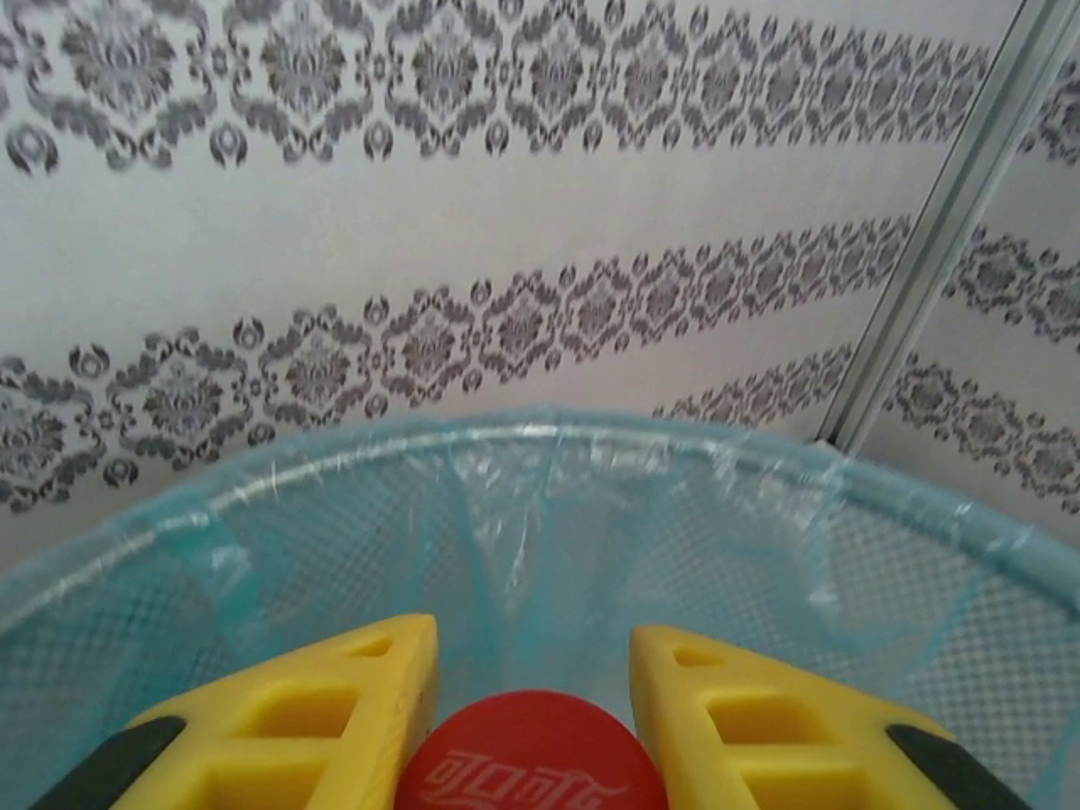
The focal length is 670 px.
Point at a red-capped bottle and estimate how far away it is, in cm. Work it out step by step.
Position in the image: (535, 763)
Endpoints: (419, 750), (643, 750)
Apparent span = 643 - 419 = 224 px
Actual span ≈ 2.4 cm
Depth = focal length * actual span / apparent span = 670 * 2.4 / 224 = 7.2 cm
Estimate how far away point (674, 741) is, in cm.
6.2
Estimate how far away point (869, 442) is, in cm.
72.8
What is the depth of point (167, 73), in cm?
22.0
